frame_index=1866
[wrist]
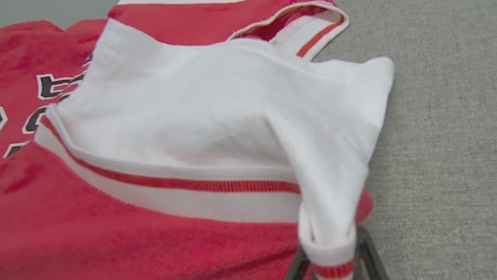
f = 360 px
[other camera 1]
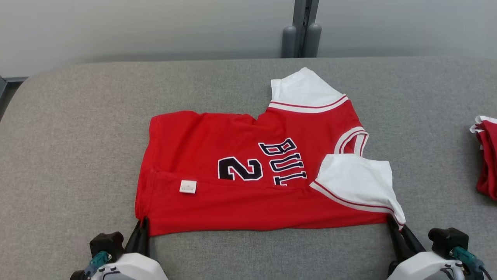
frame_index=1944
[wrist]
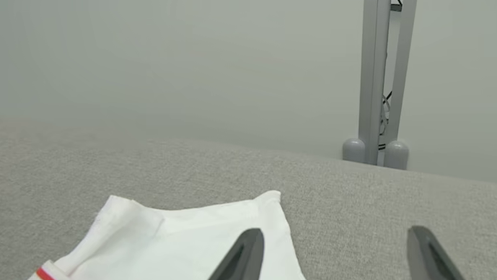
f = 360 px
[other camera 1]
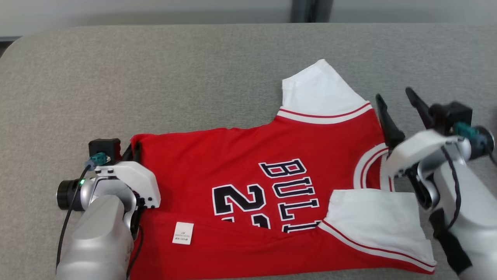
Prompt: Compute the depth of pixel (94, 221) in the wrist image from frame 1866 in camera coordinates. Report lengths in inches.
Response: 5.5 inches

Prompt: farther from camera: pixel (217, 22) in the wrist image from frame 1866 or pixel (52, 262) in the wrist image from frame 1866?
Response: pixel (217, 22) in the wrist image from frame 1866

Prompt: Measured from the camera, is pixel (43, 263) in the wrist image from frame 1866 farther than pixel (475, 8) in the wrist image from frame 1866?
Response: no

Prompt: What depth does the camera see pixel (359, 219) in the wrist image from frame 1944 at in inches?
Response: 9.4 inches

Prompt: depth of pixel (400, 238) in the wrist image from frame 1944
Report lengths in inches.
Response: 8.3 inches

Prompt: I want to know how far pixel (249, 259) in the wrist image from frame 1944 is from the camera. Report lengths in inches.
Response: 3.7 inches

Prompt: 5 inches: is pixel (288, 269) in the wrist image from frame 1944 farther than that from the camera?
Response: yes

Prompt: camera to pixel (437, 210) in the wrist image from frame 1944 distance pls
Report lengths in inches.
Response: 9.2 inches

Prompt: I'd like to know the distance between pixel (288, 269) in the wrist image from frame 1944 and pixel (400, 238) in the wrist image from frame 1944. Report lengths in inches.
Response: 3.1 inches

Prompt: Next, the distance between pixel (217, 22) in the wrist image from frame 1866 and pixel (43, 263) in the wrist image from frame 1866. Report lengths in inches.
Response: 6.9 inches

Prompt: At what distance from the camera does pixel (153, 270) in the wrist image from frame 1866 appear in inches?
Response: 4.7 inches

